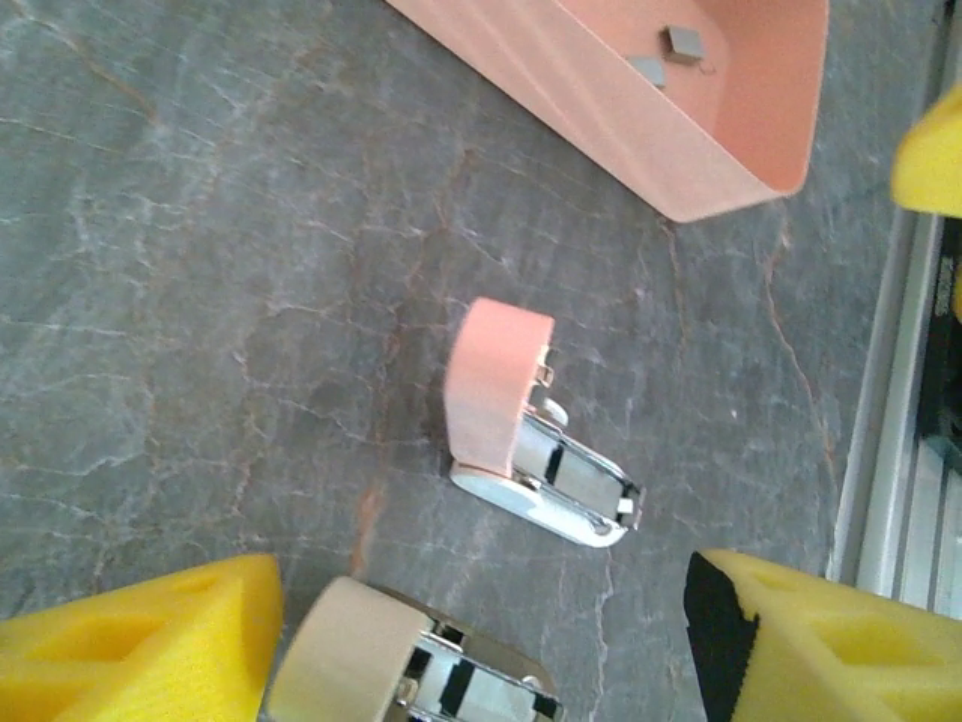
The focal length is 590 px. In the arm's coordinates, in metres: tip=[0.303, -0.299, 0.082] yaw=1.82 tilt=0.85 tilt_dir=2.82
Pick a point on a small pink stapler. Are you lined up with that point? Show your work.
Small pink stapler: pixel (582, 503)
Going straight down, the gripper lands at: (345, 553)
Gap right in the image: about 0.065 m
Gap up in the image: about 0.012 m
Image right, in the arm's axes = (cos(yaw), sin(yaw)) = (cos(1.82), sin(1.82)) = (-0.247, 0.969)
Image up, in the arm's axes = (-sin(yaw), cos(yaw)) = (-0.969, -0.247)
Move = gap right * image right + gap up * image up = 0.065 * (-0.247, 0.969) + 0.012 * (-0.969, -0.247) = (-0.028, 0.060) m
Target = tip + move = (0.303, -0.299) + (-0.028, 0.060) = (0.275, -0.239) m
Length of the move = sqrt((-0.028)^2 + 0.060^2) = 0.066 m
Lined up (within 0.02 m)? 0.066 >= 0.02, so no
